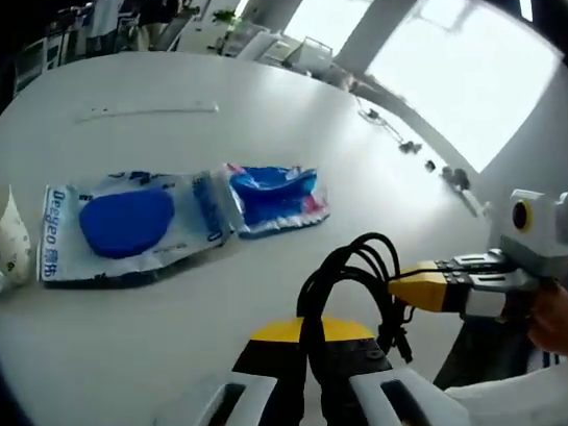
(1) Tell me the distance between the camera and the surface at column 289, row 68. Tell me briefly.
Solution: Somewhere near 186.5cm.
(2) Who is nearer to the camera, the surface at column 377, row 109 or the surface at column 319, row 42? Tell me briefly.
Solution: The surface at column 377, row 109, it seems.
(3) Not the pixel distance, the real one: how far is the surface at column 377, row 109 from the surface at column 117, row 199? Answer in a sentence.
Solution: I'd say 146.0cm.
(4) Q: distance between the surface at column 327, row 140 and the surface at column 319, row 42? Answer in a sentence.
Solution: They're about 200.2cm apart.
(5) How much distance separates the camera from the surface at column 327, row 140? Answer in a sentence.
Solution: I'd estimate 49.7cm.
